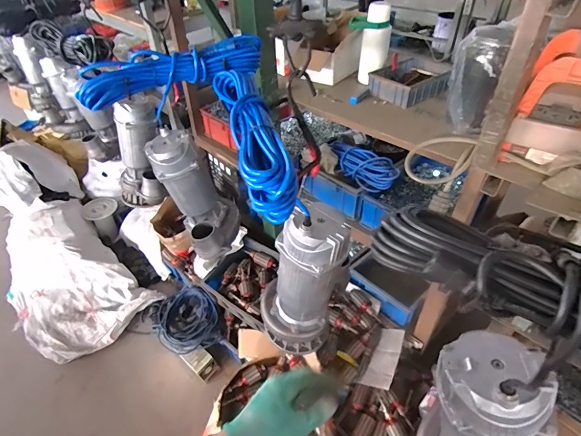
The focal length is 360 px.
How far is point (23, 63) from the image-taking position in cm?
192.5

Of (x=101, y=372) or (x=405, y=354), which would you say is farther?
(x=101, y=372)

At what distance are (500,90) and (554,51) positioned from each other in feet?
0.94

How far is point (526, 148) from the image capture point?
35.91 inches

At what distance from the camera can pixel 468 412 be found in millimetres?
473

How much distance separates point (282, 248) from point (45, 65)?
1668mm

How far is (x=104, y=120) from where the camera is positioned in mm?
1420

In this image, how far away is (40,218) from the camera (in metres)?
2.02

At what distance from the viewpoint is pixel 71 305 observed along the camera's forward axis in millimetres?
1797

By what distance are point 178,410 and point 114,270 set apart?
791 millimetres

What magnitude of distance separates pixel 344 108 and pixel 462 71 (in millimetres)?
387

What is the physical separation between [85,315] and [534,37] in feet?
6.58

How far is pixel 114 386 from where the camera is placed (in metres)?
1.65

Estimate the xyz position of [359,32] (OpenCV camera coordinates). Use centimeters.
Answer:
(24.6, -66.6, 132.4)

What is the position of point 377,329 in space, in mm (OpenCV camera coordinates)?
(344, 446, 1476)

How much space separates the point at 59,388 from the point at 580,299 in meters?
2.03

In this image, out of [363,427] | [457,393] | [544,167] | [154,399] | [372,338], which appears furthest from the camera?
[154,399]

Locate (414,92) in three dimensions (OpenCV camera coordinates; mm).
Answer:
(388, -396, 1181)

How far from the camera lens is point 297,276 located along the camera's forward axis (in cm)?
71.8

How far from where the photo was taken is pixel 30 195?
2.14 metres

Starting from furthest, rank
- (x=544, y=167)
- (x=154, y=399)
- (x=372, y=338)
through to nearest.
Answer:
(x=154, y=399) → (x=372, y=338) → (x=544, y=167)

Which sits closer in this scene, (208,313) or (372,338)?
(372,338)
